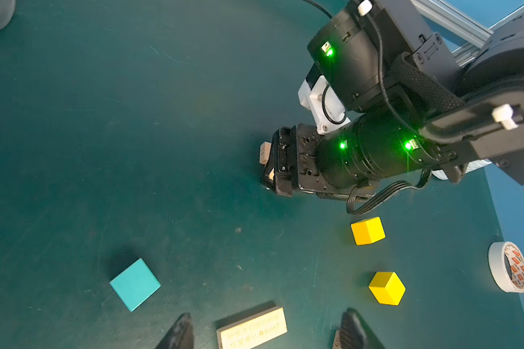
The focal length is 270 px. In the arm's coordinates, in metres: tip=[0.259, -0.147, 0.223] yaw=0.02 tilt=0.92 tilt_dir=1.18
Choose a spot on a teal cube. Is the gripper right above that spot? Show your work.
Teal cube: pixel (135, 284)
Spot straight below the gripper: (163, 294)
Offset right in the image ≈ -0.028 m
Offset up in the image ≈ 0.010 m
Image right, in the arm's axes = (cos(yaw), sin(yaw)) = (cos(0.02), sin(0.02)) = (1.000, 0.020)
Image up, in the arm's axes = (-sin(yaw), cos(yaw)) = (-0.020, 1.000)
Move = offset right * image right + offset up * image up = -0.028 * (1.000, 0.020) + 0.010 * (-0.020, 1.000) = (-0.028, 0.009) m
Goal = tip + move = (0.259, -0.147) + (-0.028, 0.009) = (0.231, -0.138) m
Length of the move = sqrt((-0.028)^2 + 0.009^2) = 0.029 m
Lined up (within 0.02 m)? 0.029 >= 0.02, so no
